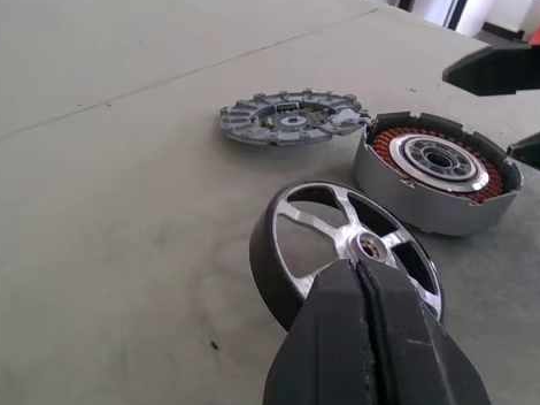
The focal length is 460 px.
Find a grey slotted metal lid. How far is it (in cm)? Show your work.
Position in the image: (302, 117)
Endpoints: (220, 122), (366, 114)
Apparent span = sqrt((366 - 220)^2 + (122 - 114)^2) = 146 px
Physical span ≈ 8.6 cm
Depth = focal length * physical span / apparent span = 460 * 8.6 / 146 = 27.1 cm
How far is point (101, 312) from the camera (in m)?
0.166
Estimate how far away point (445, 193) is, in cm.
22.8
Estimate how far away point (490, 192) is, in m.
0.249
